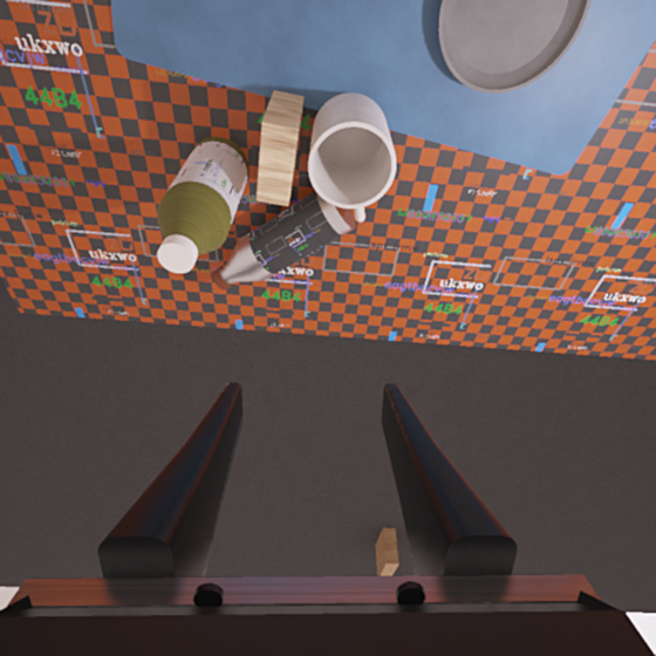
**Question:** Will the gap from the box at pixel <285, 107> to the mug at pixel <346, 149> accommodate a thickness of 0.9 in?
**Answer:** nope

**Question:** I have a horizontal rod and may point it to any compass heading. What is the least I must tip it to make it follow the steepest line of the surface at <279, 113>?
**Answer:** ~90 degrees

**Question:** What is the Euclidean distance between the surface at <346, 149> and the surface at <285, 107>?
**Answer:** ~3.7 in

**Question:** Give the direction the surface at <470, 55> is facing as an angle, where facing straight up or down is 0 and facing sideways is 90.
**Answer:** ~1 degree

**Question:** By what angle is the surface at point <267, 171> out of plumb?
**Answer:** ~90 degrees

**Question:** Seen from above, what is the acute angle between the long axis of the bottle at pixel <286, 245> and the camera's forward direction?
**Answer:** ~55 degrees

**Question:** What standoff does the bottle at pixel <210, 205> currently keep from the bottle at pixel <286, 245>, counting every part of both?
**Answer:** ~1.7 in

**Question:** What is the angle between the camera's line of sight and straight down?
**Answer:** ~43 degrees

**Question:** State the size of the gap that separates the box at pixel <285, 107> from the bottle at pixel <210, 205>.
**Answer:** ~0.9 in

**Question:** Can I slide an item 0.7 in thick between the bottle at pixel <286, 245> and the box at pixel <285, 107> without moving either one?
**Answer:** yep

